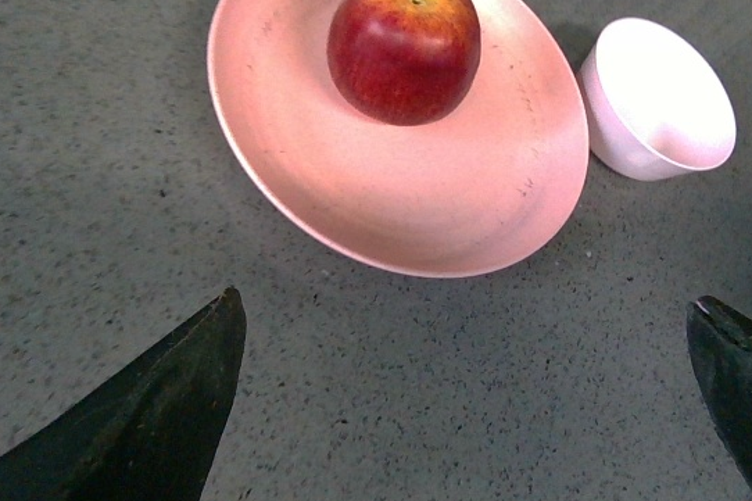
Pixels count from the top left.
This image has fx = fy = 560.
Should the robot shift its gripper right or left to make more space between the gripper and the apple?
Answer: right
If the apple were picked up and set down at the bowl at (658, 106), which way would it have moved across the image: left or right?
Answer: right
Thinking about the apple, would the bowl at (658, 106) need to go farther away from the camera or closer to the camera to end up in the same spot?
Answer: closer
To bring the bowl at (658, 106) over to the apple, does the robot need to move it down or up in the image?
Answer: up
